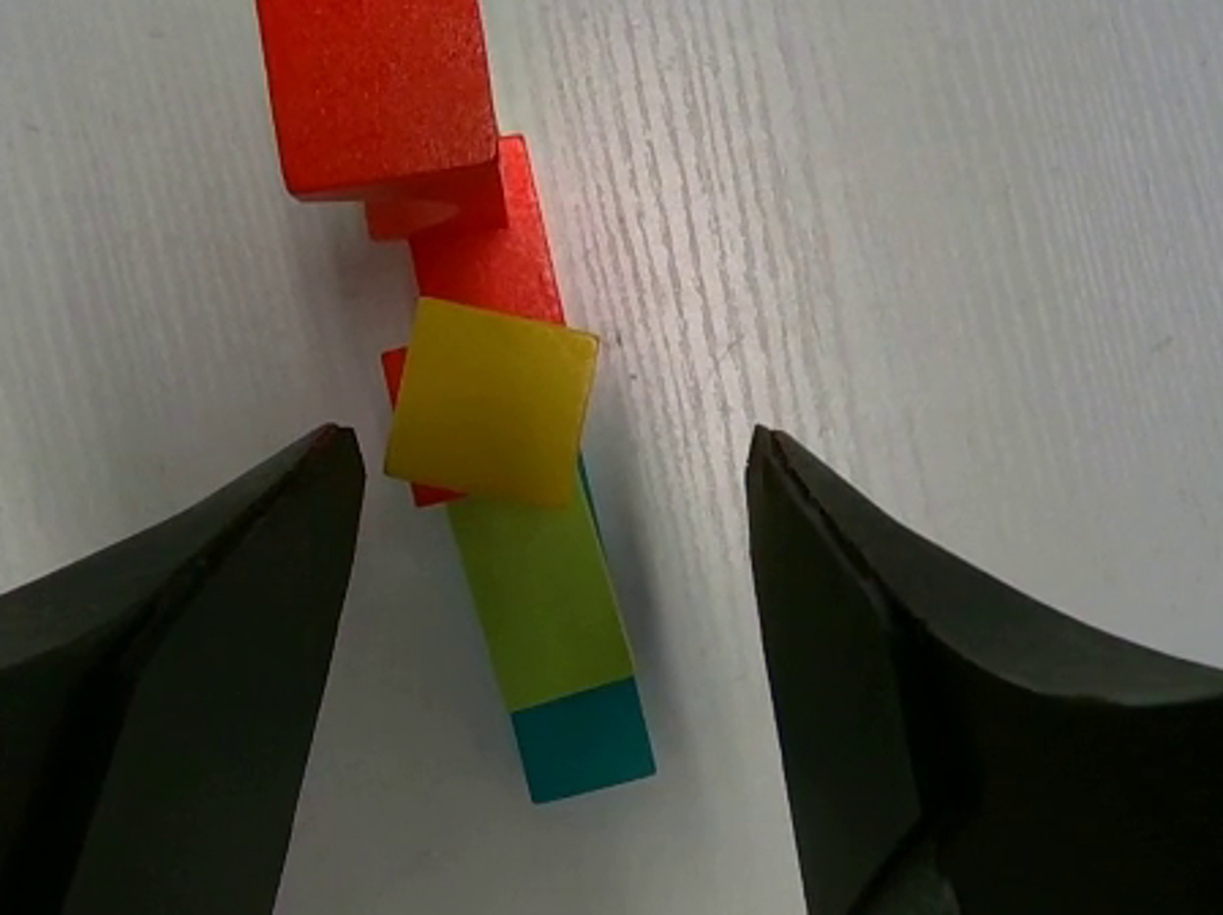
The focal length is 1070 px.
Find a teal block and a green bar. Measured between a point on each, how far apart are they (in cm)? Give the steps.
Teal block: pixel (581, 742), depth ≈ 20.4 cm
Green bar: pixel (532, 559), depth ≈ 19.1 cm
Difference across the image ≈ 3.9 cm
Depth difference = 20.4 - 19.1 = 1.3 cm
Total distance = √(difference across the image² + depth difference²) = √(3.9² + 1.3²) = 4.1 cm
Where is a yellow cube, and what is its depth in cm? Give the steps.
Pixel: (497, 388)
Edge pixels: (400, 386), (581, 424)
Size in pixels = √((581 - 400)² + (424 - 386)²) = 185 px
Physical size ≈ 2.5 cm
Distance from the camera = focal length · physical size / size in pixels = 1070 · 2.5 / 185 = 14.5 cm
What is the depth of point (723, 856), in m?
0.220
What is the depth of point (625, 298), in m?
0.218
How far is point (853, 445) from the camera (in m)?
0.221
